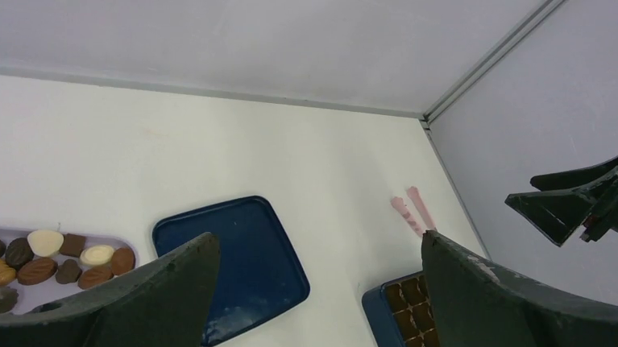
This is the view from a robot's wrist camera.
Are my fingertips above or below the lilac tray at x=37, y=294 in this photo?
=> above
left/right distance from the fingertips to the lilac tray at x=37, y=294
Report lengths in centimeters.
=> left: 31.7
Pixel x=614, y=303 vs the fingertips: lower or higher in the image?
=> lower
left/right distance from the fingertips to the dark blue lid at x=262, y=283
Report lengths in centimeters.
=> left: 8.7
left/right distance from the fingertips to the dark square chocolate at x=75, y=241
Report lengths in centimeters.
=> left: 29.4
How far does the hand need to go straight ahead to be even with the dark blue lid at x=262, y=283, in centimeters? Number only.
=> 14.2
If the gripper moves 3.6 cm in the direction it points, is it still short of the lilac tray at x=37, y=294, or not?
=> yes
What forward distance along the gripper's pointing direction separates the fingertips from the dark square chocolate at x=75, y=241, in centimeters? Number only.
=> 14.0
